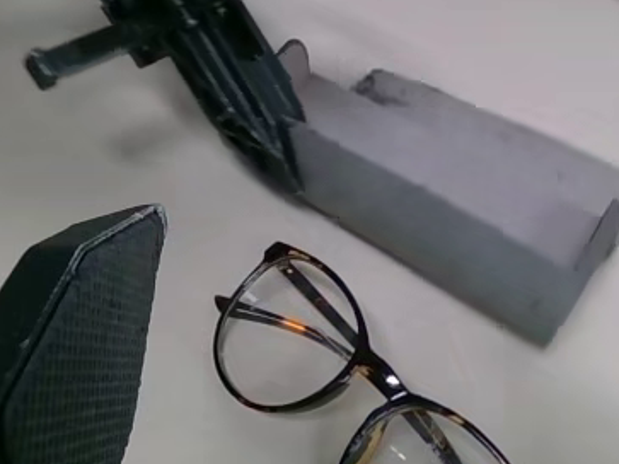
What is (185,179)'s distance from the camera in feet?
0.85

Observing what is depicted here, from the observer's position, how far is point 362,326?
0.22 meters

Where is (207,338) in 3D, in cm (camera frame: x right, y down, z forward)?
(-3.1, 3.2, 20.9)

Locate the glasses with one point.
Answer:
(376,456)

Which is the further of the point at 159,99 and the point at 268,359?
the point at 159,99

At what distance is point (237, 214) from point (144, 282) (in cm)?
15.6

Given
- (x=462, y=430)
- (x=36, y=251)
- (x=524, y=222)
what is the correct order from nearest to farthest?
(x=36, y=251) → (x=462, y=430) → (x=524, y=222)

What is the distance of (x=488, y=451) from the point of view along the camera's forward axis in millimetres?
187

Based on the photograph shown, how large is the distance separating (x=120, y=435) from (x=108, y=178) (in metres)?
0.19

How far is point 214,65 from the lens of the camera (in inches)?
9.98

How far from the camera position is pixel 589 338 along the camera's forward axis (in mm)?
221

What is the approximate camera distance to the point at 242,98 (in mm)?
257

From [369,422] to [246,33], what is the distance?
15.4cm

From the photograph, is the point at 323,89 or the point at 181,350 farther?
the point at 323,89

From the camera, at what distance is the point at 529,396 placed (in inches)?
7.96

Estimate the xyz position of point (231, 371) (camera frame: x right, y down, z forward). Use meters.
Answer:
(-0.023, 0.040, 0.201)

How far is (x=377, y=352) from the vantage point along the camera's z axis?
0.21 m

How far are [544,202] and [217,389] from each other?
0.15m

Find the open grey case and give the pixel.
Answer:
(469, 198)
